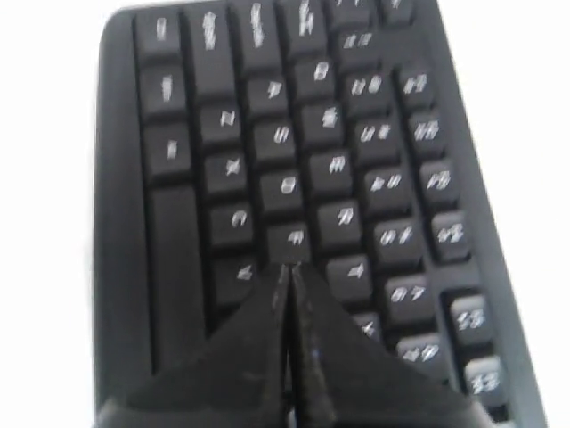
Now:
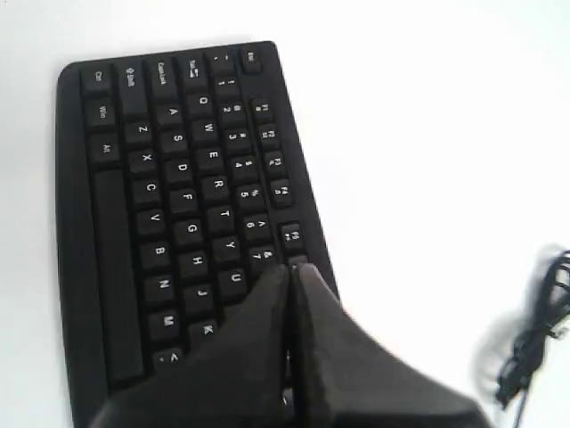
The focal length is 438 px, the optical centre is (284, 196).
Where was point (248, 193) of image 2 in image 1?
[394, 232]
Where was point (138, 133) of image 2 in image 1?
[220, 124]
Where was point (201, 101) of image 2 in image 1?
[318, 73]
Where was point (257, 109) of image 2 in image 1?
[407, 90]
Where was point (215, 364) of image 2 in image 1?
on the gripper
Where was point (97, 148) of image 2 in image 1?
[157, 149]
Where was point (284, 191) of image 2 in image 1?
[456, 232]
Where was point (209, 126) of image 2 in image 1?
[331, 115]
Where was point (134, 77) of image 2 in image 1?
[214, 32]
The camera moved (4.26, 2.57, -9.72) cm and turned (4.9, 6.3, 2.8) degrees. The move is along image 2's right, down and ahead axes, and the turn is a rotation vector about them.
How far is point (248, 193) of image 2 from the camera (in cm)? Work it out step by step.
In image 1: (394, 232)
Lens distortion: small
With the camera's turn undone = (394, 232) rotated by (-4.9, -6.3, -2.8) degrees = (347, 265)
Parallax in x = 347 - 248 = 99 px
Pixels from centre = 347 - 284 = 63 px
Depth = (focal length × move right - pixels from centre × move ahead) / parallax = (438 × 4.26 - 63 × (-9.72)) / 99 = (1865.88 - (-612.36)) / 99 = 2478.24 / 99 = 25.0 cm
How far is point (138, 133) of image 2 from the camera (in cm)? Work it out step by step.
In image 1: (220, 124)
Lens distortion: small
With the camera's turn undone = (220, 124) rotated by (-4.9, -6.3, -2.8) degrees = (168, 165)
Parallax in y = 165 - 133 = 32 px
Pixels from centre = 165 - 196 = -31 px
Depth = (focal length × move down - pixels from centre × move ahead) / parallax = (438 × 2.57 - (-31) × (-9.72)) / 32 = (1125.66 - 301.32) / 32 = 824.34 / 32 = 25.8 cm
